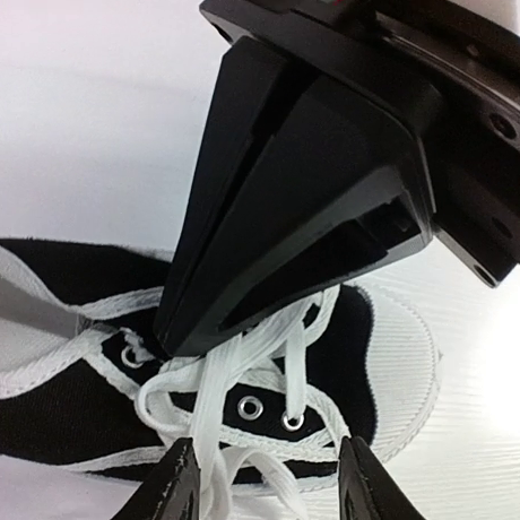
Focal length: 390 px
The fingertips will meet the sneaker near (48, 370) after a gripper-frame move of 0.067 metres to the left, 0.015 metres up and 0.014 metres forward.
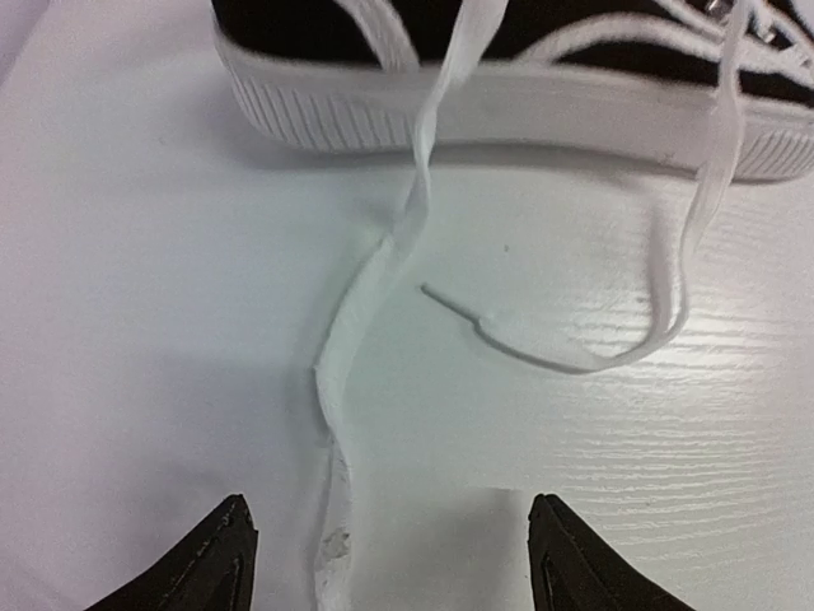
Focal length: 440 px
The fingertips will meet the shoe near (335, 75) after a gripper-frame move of 0.014 metres to the left, 0.096 metres up and 0.048 metres forward.
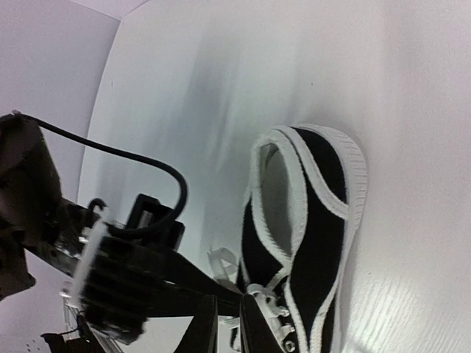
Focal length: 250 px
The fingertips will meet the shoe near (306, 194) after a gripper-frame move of 0.038 metres to the right, 0.028 metres up and 0.040 metres forward.
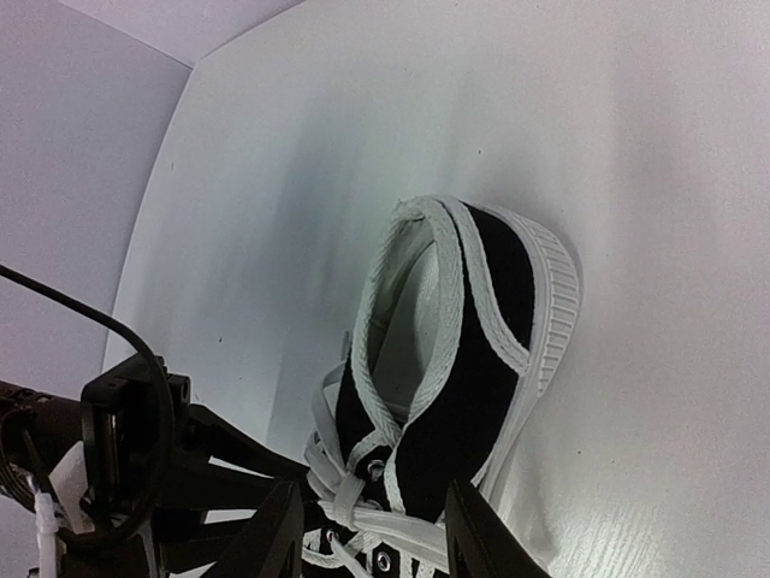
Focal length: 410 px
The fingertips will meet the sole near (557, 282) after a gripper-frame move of 0.069 metres to the right, 0.026 metres up and 0.070 metres forward.
